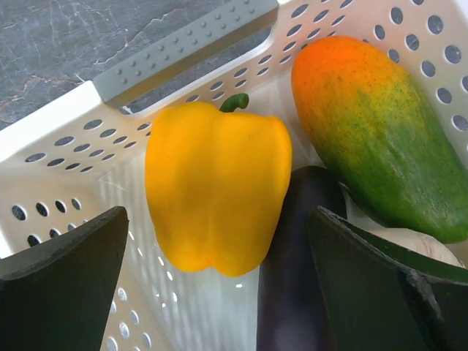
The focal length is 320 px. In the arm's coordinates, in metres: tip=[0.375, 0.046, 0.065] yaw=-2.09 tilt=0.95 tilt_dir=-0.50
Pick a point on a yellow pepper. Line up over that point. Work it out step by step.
Yellow pepper: at (216, 183)
Spot straight below the gripper: (217, 212)
Error right in the picture ~ -0.001 m
Error up in the picture ~ 0.013 m
Picture right, in the arm's axes = (cos(yaw), sin(yaw)) = (cos(-2.09), sin(-2.09)) = (-0.496, -0.868)
Picture up, in the arm's axes = (-sin(yaw), cos(yaw)) = (0.868, -0.496)
Move = error right * picture right + error up * picture up = -0.001 * (-0.496, -0.868) + 0.013 * (0.868, -0.496) = (0.012, -0.006) m
Goal = tip + move = (0.375, 0.046) + (0.012, -0.006) = (0.387, 0.040) m
Length of the move = sqrt(0.012**2 + (-0.006)**2) = 0.013 m
Lined up before moving (within 0.02 m)? 0.013 < 0.02, so yes
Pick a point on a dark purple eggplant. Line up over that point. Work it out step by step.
Dark purple eggplant: at (300, 271)
Spot straight below the gripper: (217, 212)
Error right in the picture ~ 0.040 m
Error up in the picture ~ -0.029 m
Picture right, in the arm's axes = (cos(yaw), sin(yaw)) = (cos(-2.09), sin(-2.09)) = (-0.496, -0.868)
Picture up, in the arm's axes = (-sin(yaw), cos(yaw)) = (0.868, -0.496)
Move = error right * picture right + error up * picture up = 0.040 * (-0.496, -0.868) + (-0.029) * (0.868, -0.496) = (-0.045, -0.020) m
Goal = tip + move = (0.375, 0.046) + (-0.045, -0.020) = (0.330, 0.026) m
Length of the move = sqrt((-0.045)**2 + (-0.020)**2) = 0.049 m
Lined up before moving (within 0.02 m)? 0.049 >= 0.02, so no
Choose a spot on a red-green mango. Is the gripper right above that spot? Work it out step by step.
Red-green mango: at (380, 140)
Spot straight below the gripper: (217, 212)
Error right in the picture ~ 0.073 m
Error up in the picture ~ 0.033 m
Picture right, in the arm's axes = (cos(yaw), sin(yaw)) = (cos(-2.09), sin(-2.09)) = (-0.496, -0.868)
Picture up, in the arm's axes = (-sin(yaw), cos(yaw)) = (0.868, -0.496)
Move = error right * picture right + error up * picture up = 0.073 * (-0.496, -0.868) + 0.033 * (0.868, -0.496) = (-0.008, -0.080) m
Goal = tip + move = (0.375, 0.046) + (-0.008, -0.080) = (0.367, -0.034) m
Length of the move = sqrt((-0.008)**2 + (-0.080)**2) = 0.080 m
Lined up (within 0.02 m)? 0.080 >= 0.02, so no
